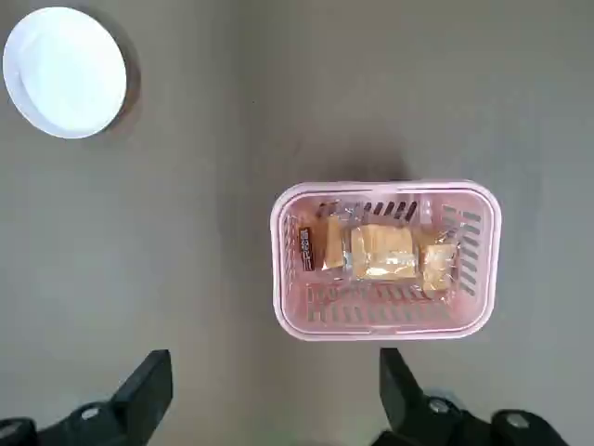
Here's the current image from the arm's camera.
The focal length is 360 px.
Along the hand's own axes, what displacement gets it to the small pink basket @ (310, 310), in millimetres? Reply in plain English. Measured from the fingertips in the gripper's own frame, the small pink basket @ (310, 310) lies 25 millimeters to the right, 113 millimeters down and 357 millimeters forward.
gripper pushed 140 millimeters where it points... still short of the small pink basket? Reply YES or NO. YES
